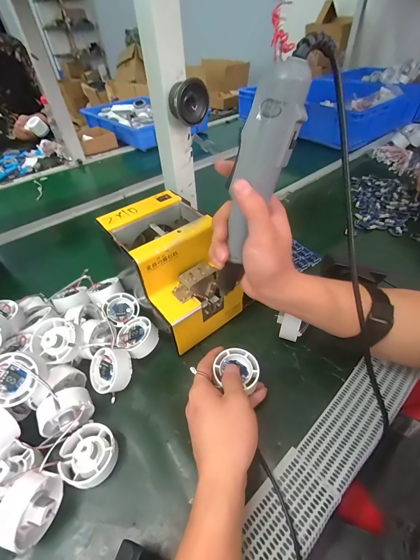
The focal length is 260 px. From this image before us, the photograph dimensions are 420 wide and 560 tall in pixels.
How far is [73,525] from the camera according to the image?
0.253m

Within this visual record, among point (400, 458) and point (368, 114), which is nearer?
point (400, 458)

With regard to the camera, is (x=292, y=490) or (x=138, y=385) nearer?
(x=292, y=490)

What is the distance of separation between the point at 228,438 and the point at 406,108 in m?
1.241

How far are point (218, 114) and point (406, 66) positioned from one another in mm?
828

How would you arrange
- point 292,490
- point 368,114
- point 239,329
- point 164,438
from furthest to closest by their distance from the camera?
1. point 368,114
2. point 239,329
3. point 164,438
4. point 292,490

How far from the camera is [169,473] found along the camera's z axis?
266 millimetres

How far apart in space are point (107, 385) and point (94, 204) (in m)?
0.570

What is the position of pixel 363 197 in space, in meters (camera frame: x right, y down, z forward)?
(0.382, -0.206, 0.651)

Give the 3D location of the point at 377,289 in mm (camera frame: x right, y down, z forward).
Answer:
(187, 11, 292)

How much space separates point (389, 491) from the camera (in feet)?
1.310

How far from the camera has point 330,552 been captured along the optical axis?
0.341 meters

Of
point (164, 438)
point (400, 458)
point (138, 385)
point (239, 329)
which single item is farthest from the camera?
point (400, 458)

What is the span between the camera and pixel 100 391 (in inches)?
12.67

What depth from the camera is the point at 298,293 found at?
0.859ft

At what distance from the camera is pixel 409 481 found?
15.91 inches

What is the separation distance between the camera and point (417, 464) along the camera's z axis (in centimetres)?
42.3

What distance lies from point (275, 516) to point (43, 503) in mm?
213

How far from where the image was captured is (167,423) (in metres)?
0.305

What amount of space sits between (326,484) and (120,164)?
3.513 ft

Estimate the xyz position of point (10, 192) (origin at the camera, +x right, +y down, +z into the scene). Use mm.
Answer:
(-658, -290, 863)

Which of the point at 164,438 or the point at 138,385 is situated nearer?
the point at 164,438

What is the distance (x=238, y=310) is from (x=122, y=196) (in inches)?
21.76
